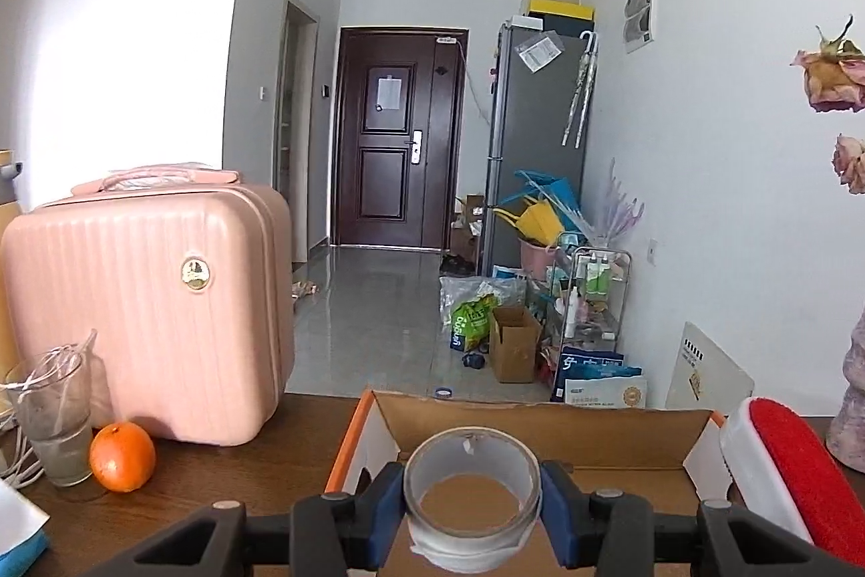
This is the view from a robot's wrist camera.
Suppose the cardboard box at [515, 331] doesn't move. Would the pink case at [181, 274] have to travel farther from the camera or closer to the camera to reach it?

farther

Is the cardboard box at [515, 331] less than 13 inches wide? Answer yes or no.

Yes.

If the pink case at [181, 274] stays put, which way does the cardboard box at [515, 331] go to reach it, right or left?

left

